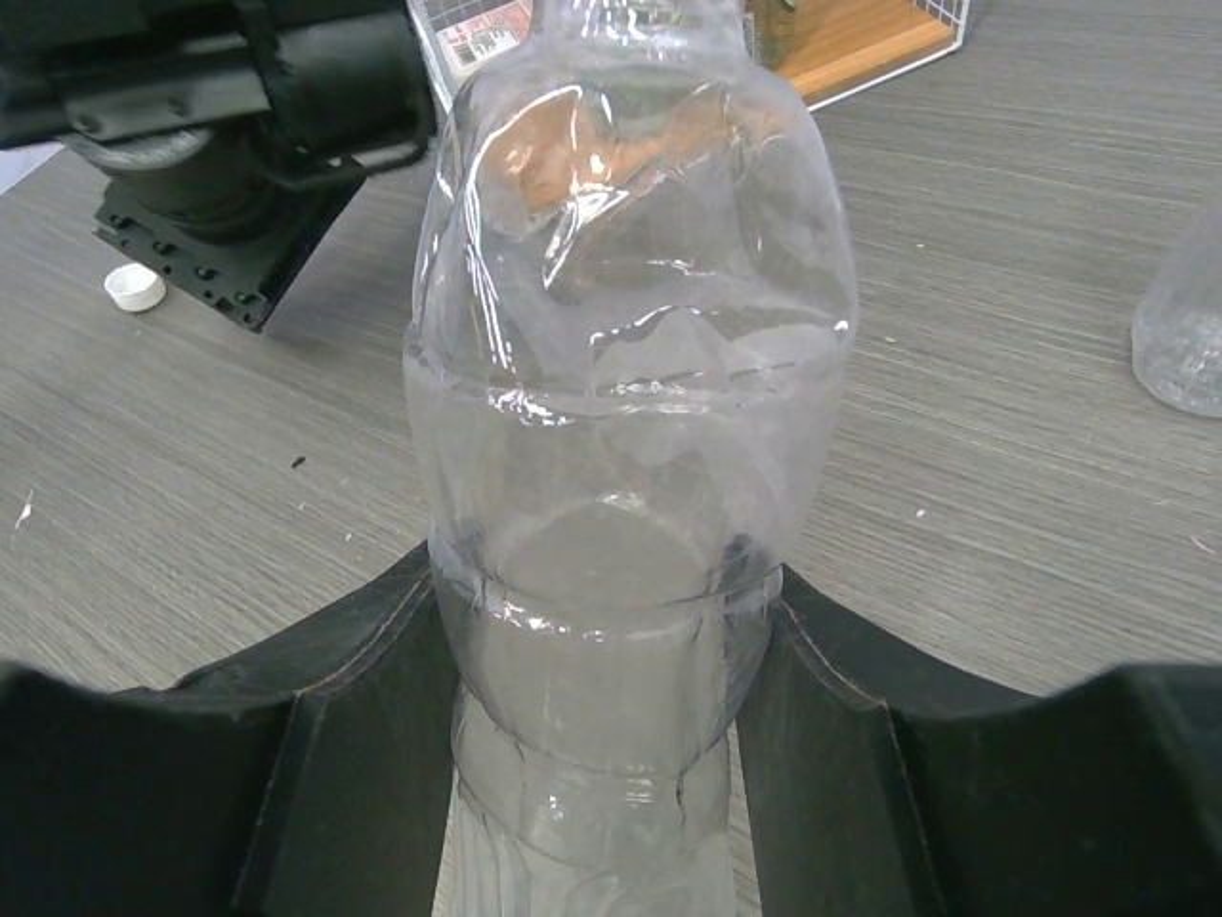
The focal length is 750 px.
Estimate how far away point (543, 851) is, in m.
0.117
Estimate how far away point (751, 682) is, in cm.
11.7
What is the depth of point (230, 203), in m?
0.289
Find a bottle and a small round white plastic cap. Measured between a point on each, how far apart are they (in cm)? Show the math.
Bottle: at (634, 325), depth: about 9.6 cm
Small round white plastic cap: at (134, 285), depth: about 45.9 cm
Offset across the image: about 31.3 cm
Depth offset = 45.9 - 9.6 = 36.3 cm
Straight-line distance = sqrt(offset across the image^2 + depth offset^2) = sqrt(31.3^2 + 36.3^2) = 47.9 cm
